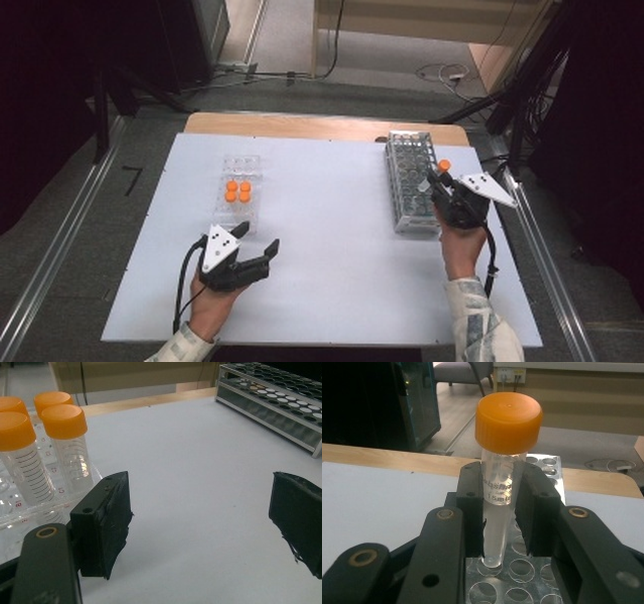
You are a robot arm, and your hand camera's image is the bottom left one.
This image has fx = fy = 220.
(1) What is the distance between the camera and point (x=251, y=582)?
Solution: It's roughly 17.1 cm from the lens.
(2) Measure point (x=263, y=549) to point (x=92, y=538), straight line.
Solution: Around 17.6 cm, point to point.
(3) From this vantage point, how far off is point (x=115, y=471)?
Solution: Somewhere near 27.8 cm.
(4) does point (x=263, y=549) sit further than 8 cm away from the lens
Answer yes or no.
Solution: yes
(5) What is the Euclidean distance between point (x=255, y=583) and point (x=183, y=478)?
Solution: That's roughly 14.1 cm.
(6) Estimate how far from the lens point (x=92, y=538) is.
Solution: I'd say 7.0 cm.
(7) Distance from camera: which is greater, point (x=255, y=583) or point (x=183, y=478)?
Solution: That would be point (x=183, y=478).
